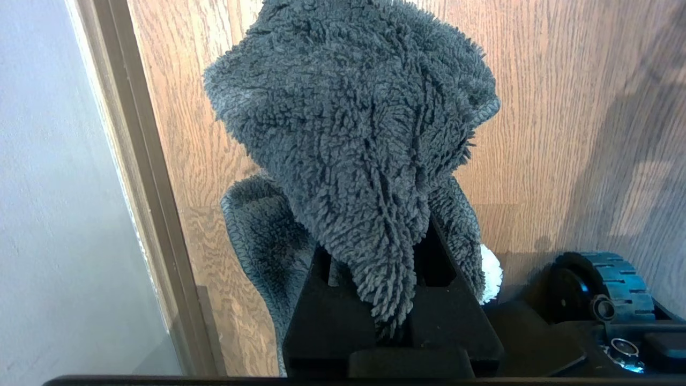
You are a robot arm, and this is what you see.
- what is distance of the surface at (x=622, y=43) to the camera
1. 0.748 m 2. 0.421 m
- 2.
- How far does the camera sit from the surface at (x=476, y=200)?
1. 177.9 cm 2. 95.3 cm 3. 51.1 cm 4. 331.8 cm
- 3.
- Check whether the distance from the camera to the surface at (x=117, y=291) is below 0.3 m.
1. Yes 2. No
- 2.
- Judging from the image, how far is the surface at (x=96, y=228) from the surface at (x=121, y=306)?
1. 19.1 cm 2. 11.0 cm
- 2.
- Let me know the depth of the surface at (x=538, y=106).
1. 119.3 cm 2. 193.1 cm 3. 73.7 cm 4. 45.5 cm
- 4.
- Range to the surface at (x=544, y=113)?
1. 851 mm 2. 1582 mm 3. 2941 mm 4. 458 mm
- 4.
